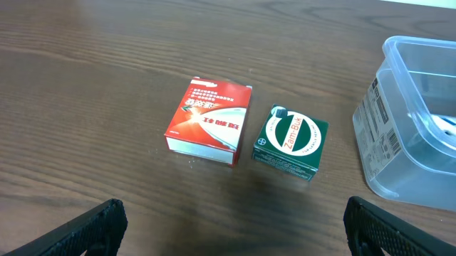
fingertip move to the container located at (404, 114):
right by 5.1 inches, then up by 0.3 inches, then forward by 3.4 inches
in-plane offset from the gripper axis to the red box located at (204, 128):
left by 0.9 inches, then down by 1.1 inches
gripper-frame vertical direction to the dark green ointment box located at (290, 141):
down
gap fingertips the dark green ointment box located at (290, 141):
5.7 inches
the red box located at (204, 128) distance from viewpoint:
8.9 inches
